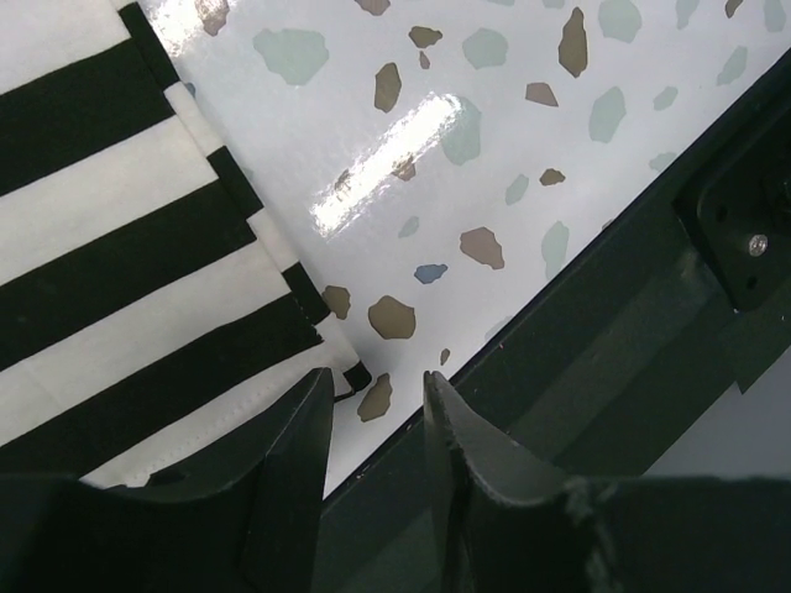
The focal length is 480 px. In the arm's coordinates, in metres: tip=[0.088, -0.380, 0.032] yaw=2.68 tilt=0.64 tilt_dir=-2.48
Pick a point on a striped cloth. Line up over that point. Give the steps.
Striped cloth: pixel (163, 314)
Going straight down, the gripper lands at: (360, 356)
Offset right in the picture ~ -0.059 m
Offset up in the picture ~ 0.021 m
Picture right, in the arm's axes = (cos(yaw), sin(yaw)) = (cos(2.68), sin(2.68)) = (-0.895, 0.445)
Picture up, in the arm's axes = (-sin(yaw), cos(yaw)) = (-0.445, -0.895)
Move = offset right * picture right + offset up * picture up = -0.059 * (-0.895, 0.445) + 0.021 * (-0.445, -0.895) = (0.043, -0.045) m
Target = tip + move = (0.088, -0.380) + (0.043, -0.045) = (0.131, -0.425) m
Length of the move = sqrt(0.043**2 + (-0.045)**2) = 0.062 m
Lined up to begin with (within 0.02 m)? 0.062 >= 0.02, so no
